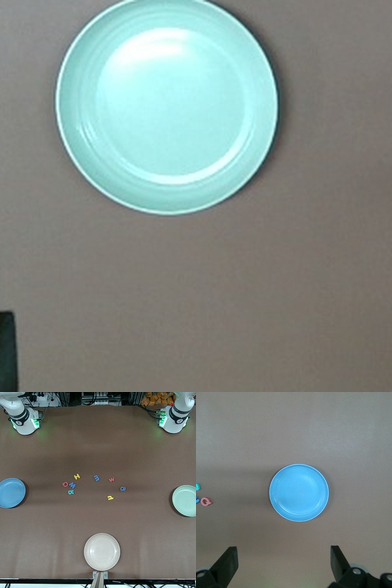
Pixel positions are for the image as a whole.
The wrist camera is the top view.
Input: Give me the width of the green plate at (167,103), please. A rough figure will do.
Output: Around 20 centimeters.
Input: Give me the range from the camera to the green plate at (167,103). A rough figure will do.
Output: Around 62 centimeters.
